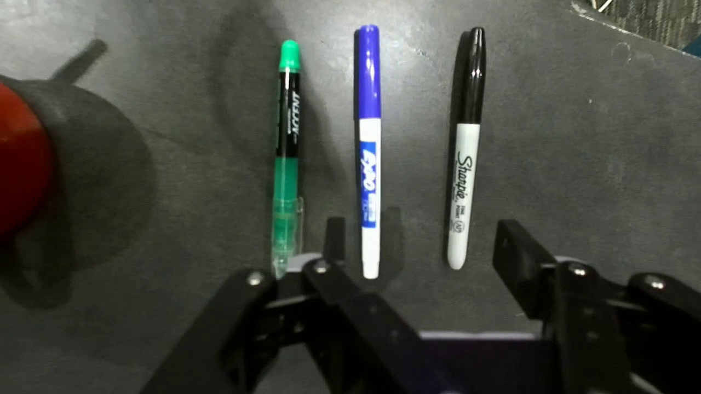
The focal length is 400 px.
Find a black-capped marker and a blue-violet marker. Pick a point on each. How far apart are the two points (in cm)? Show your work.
Black-capped marker: pixel (466, 149), depth ≈ 22.0 cm
Blue-violet marker: pixel (371, 153), depth ≈ 20.6 cm
Offset across the image ≈ 5.3 cm
Depth offset = 22.0 - 20.6 = 1.4 cm
Distance = √(offset across the image² + depth offset²) = √(5.3² + 1.4²) = 5.5 cm
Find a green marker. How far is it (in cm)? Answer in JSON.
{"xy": [286, 164], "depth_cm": 20.3}
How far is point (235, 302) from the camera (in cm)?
10.3
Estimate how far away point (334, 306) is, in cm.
9.5
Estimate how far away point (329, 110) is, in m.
0.212
